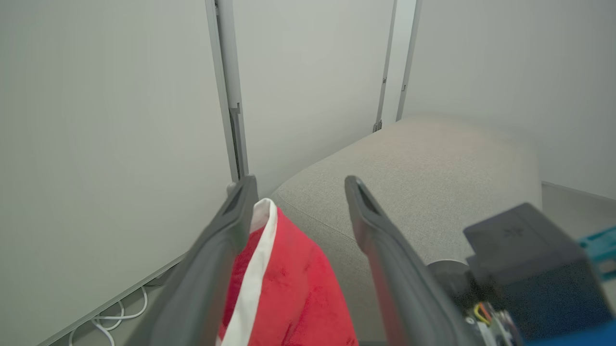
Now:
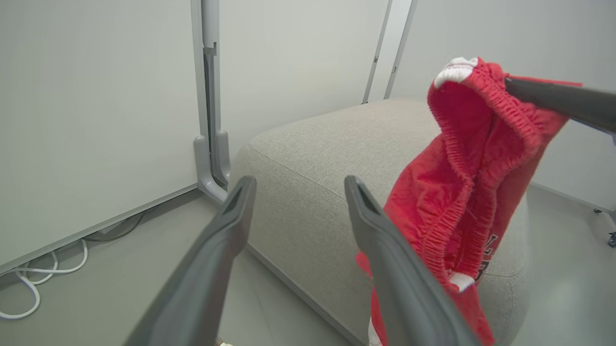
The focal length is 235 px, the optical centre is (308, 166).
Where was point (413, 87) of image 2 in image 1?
[424, 103]
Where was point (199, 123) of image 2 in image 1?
[230, 172]
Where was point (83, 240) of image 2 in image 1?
[142, 287]
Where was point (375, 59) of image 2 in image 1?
[384, 80]
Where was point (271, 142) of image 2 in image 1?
[296, 193]
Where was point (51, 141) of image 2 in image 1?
[115, 210]
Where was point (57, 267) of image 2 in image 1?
[124, 313]
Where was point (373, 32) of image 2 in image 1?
[378, 57]
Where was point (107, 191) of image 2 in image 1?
[160, 243]
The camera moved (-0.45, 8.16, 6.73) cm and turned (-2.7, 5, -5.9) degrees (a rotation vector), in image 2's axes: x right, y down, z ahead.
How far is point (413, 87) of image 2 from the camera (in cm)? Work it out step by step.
Same point in image 1: (424, 103)
Lens distortion: small
Corrected for the turn = (424, 103) rotated by (2.7, -5, 5.9) degrees = (407, 105)
Disparity in y = 105 - 87 = 18 px
Pixels from centre = 105 - 166 = -61 px
Depth = (focal length * move down - pixels from centre * move ahead) / disparity = (235 * 8.16 - (-61) * 6.73) / 18 = (1917.6 - (-410.53)) / 18 = 2328.13 / 18 = 129.3 cm
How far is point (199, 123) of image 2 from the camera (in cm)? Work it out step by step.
Same point in image 1: (230, 172)
Lens distortion: small
Corrected for the turn = (230, 172) rotated by (2.7, -5, 5.9) degrees = (207, 152)
Disparity in y = 152 - 123 = 29 px
Pixels from centre = 152 - 166 = -14 px
Depth = (focal length * move down - pixels from centre * move ahead) / disparity = (235 * 8.16 - (-14) * 6.73) / 29 = (1917.6 - (-94.22)) / 29 = 2011.82 / 29 = 69.4 cm
